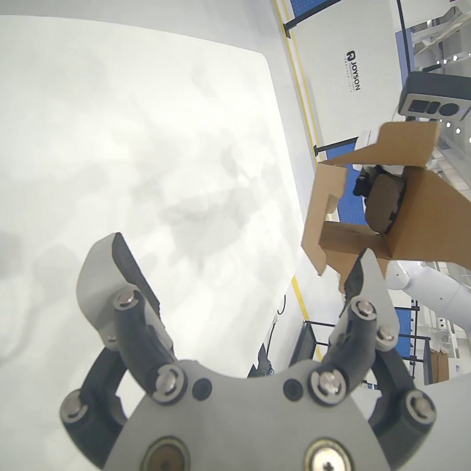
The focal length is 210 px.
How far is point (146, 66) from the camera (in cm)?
26.0
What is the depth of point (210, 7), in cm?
127.6
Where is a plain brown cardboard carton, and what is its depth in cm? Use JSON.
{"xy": [438, 225], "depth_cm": 14.8}
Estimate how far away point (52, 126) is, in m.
0.180
